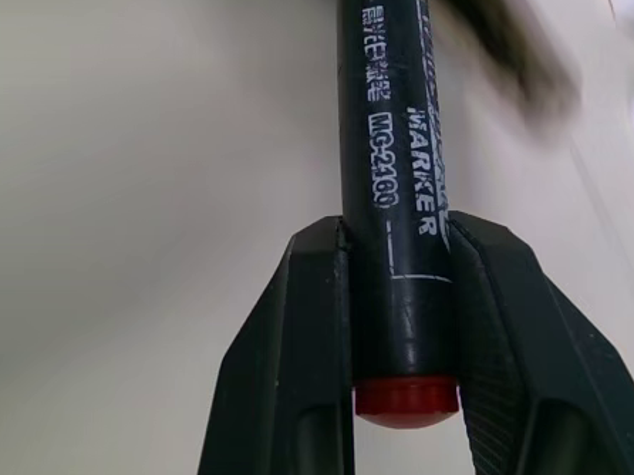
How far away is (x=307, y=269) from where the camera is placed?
0.075 m

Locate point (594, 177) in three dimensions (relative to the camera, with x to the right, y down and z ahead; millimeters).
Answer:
(153, -33, 302)

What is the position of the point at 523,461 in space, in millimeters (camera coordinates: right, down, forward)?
(23, 24, 62)

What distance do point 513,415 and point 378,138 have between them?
0.047 metres

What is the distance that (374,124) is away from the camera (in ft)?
0.298

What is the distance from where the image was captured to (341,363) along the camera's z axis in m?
0.063

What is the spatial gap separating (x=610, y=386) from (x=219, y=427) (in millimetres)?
42

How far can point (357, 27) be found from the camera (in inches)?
3.83

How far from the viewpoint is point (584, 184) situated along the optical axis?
29.3 centimetres

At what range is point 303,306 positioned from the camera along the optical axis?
6.9cm

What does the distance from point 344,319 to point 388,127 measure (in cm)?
3.6

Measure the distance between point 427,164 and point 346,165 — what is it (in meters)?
0.013

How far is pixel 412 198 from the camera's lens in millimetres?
86

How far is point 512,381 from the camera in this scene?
0.199 ft

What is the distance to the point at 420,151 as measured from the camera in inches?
3.53

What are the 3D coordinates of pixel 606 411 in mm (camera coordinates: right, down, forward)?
(30, 18, 57)

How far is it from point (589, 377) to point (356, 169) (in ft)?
0.151

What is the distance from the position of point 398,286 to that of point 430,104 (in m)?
0.034
